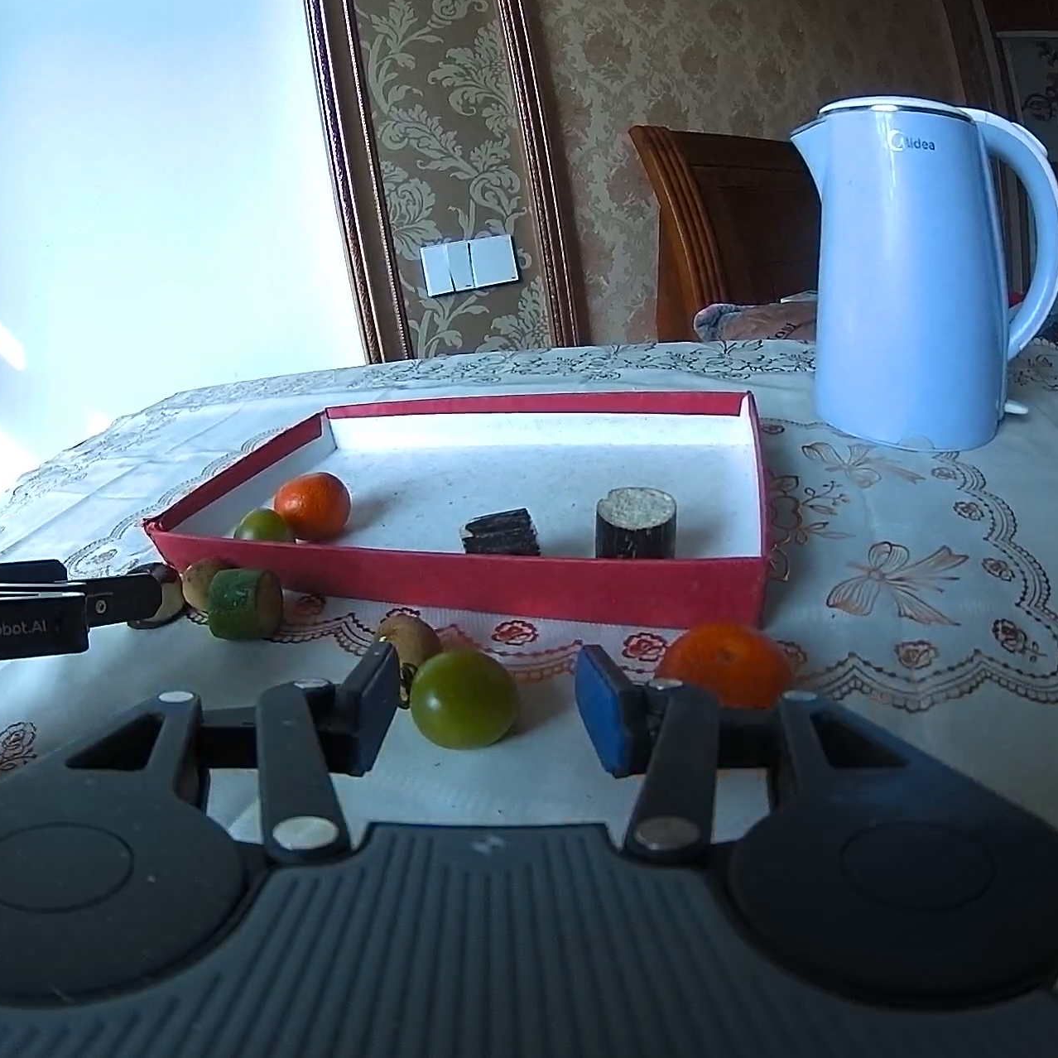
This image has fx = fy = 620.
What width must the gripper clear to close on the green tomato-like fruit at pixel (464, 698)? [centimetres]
3.6 centimetres.
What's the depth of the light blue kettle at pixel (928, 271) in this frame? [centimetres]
29.5 centimetres.
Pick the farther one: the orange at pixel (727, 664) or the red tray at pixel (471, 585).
The red tray.
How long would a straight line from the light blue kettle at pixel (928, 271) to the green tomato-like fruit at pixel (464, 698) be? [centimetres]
37.0 centimetres.
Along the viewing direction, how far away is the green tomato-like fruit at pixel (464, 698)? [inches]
7.2 inches.
